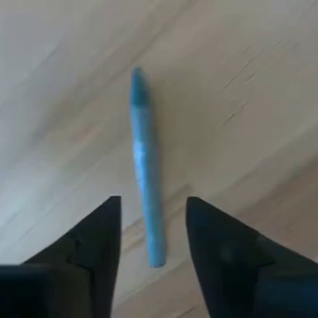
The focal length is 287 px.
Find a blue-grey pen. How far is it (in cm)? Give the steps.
Position in the image: (146, 168)
Edge pixels: (134, 168), (159, 166)
Span in the image = sqrt((159 - 134)**2 + (168 - 166)**2) = 25 px
Physical span ~ 1.1 cm
Distance from the camera = focal length * physical span / span in the image = 287 * 1.1 / 25 = 12.6 cm
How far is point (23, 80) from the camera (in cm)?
11.8
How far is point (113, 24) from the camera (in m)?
0.109
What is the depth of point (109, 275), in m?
0.081
